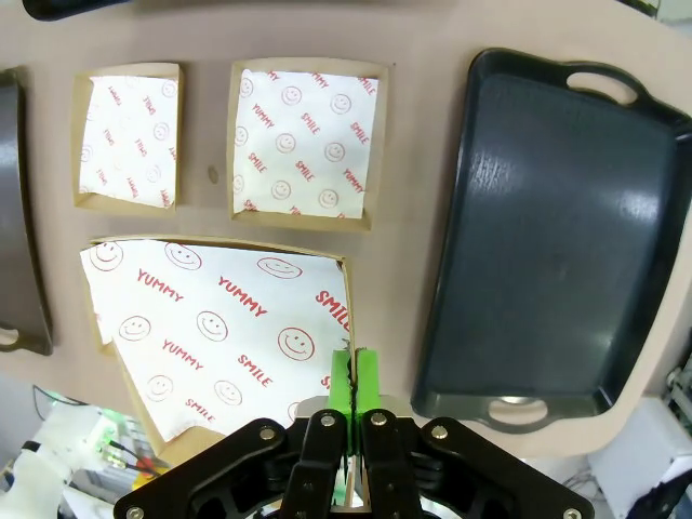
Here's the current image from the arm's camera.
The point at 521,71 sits 29.8 cm from the camera.
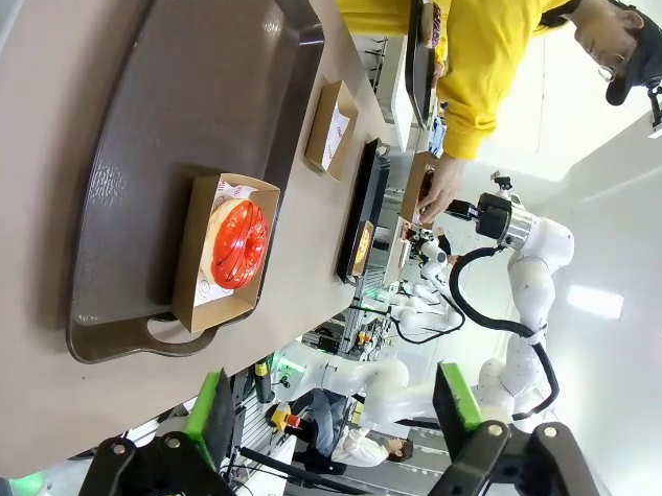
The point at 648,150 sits 224.8 cm from the camera.
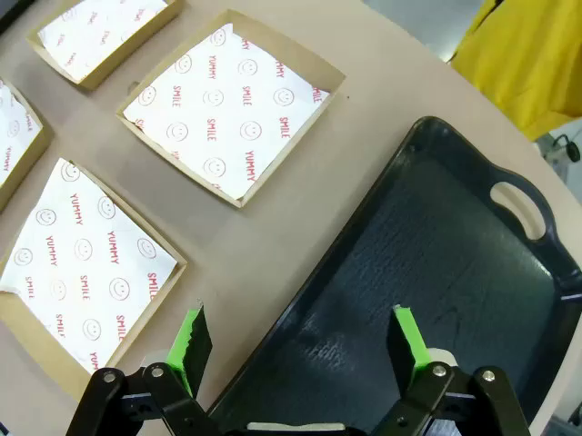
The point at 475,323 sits 26.2 cm from the camera.
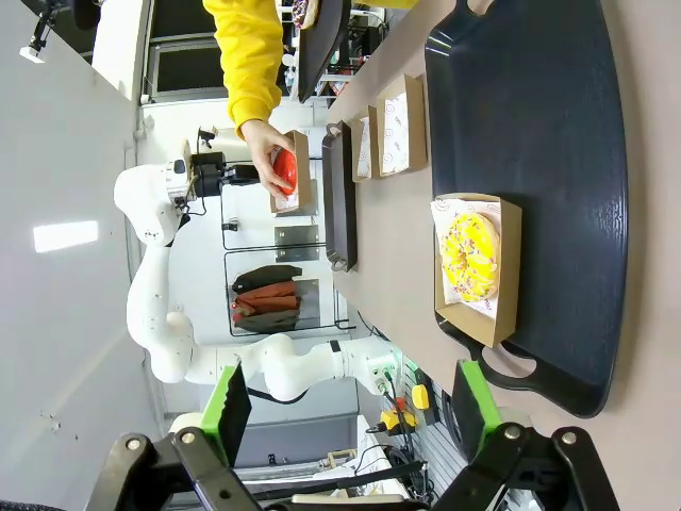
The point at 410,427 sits 101.9 cm from the camera.
